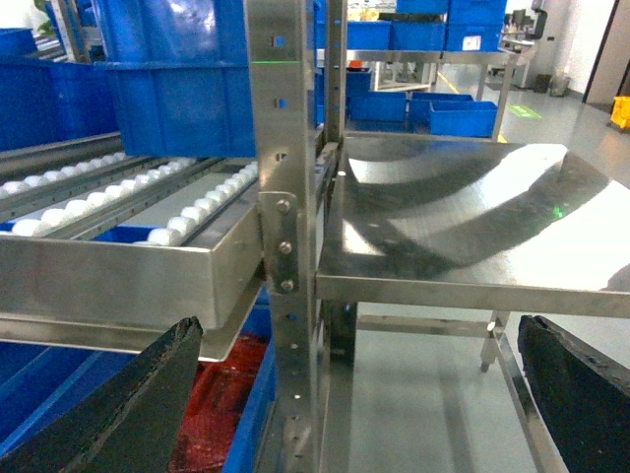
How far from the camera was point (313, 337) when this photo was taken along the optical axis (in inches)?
19.59

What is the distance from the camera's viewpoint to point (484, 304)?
47.8 cm

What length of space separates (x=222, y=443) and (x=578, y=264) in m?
0.620

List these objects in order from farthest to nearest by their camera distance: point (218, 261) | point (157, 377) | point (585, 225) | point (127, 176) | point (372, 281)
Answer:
point (127, 176) > point (585, 225) > point (372, 281) > point (218, 261) > point (157, 377)

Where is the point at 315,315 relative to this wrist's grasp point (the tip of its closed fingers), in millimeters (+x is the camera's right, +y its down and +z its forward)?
(-16, 66, 394)

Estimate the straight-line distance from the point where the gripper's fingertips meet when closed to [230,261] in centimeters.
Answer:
24.0

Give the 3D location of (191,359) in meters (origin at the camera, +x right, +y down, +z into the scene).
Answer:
(-0.031, 0.027, 0.093)

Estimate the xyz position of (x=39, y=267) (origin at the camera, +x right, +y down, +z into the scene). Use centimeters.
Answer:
(-21.5, 1.7, 30.1)

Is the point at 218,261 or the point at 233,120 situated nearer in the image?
the point at 218,261

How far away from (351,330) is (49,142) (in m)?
0.964

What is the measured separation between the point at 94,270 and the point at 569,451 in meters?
0.310

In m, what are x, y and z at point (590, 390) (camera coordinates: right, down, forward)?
(0.053, 0.029, 0.078)

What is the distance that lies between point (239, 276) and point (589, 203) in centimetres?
63.6

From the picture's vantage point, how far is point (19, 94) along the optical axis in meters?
0.704

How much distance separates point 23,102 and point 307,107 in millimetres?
653

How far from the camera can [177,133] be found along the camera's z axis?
2.448 feet

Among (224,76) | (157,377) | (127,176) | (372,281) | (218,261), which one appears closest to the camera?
(157,377)

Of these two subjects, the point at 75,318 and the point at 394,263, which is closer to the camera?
the point at 75,318

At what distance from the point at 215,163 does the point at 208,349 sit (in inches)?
23.71

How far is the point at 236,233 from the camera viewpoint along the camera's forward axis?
0.335 metres

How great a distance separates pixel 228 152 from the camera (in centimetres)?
74.6

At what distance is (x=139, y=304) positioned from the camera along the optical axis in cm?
30.3

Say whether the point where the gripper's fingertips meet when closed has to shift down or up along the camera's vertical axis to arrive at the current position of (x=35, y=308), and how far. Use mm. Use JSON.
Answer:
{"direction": "down", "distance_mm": 29}

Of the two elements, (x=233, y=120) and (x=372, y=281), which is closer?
(x=372, y=281)

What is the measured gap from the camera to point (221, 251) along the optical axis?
0.302 meters

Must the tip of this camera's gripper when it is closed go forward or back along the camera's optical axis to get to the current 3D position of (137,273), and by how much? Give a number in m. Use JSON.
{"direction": "forward", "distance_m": 0.192}

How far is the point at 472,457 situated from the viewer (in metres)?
1.077
